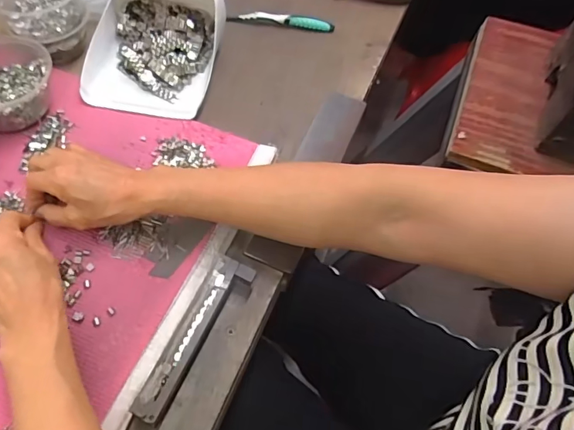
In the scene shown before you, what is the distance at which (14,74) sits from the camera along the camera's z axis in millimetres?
485

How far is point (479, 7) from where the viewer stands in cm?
100.4

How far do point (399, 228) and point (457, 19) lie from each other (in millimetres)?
823

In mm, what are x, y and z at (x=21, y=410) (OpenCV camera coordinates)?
(-176, 131, 286)

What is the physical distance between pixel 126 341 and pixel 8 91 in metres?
0.325

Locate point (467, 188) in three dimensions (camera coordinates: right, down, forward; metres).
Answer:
(0.127, -0.020, 0.356)

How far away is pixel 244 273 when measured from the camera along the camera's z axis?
0.413m

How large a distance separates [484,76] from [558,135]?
0.137m

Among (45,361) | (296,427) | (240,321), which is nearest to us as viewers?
(45,361)

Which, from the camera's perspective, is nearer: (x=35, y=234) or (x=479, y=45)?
(x=35, y=234)

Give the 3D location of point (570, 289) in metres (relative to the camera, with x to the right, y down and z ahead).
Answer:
(0.176, 0.046, 0.328)

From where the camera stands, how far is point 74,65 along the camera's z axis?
1.806ft

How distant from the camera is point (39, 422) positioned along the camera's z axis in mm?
281

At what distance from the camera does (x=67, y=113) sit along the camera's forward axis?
1.614 feet

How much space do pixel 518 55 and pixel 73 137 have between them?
2.057 feet

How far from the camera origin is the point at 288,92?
0.569m

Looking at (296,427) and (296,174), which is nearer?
(296,174)

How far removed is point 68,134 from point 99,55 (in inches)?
4.78

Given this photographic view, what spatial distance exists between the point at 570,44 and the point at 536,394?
20.01 inches

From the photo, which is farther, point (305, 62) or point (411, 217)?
point (305, 62)

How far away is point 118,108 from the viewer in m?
0.509

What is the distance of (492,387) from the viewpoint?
1.130 feet

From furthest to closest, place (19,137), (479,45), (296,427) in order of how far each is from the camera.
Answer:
(479,45) > (296,427) > (19,137)
